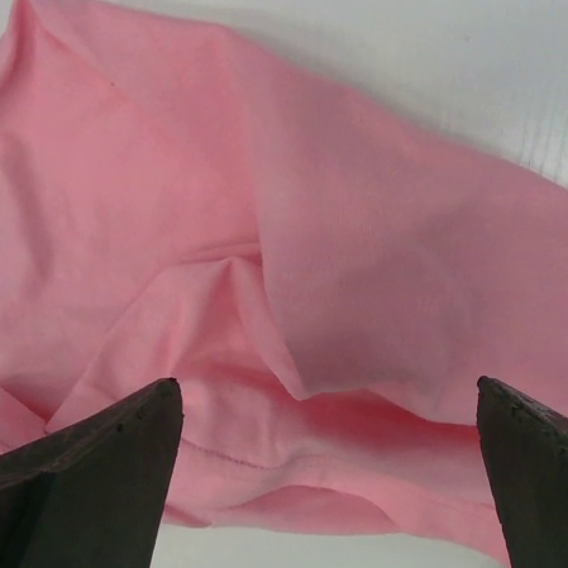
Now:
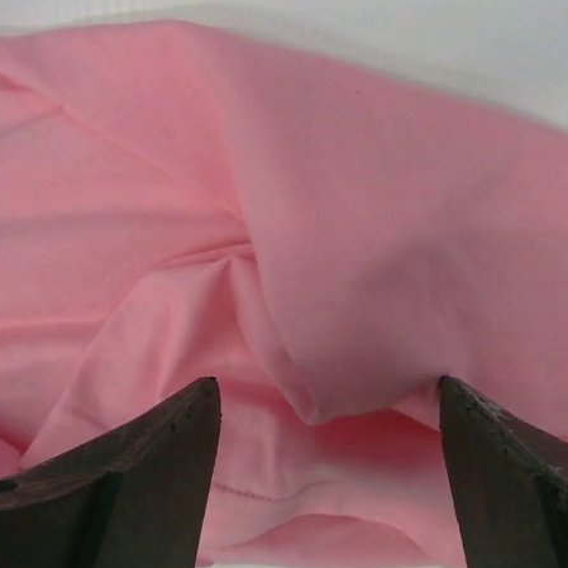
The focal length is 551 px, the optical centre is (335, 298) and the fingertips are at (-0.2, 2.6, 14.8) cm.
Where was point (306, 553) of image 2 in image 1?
[291, 518]
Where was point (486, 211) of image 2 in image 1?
[458, 229]
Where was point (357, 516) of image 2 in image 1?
[335, 489]
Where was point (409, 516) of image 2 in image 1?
[381, 489]
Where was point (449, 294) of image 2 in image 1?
[424, 298]
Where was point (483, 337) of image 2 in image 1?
[451, 337]
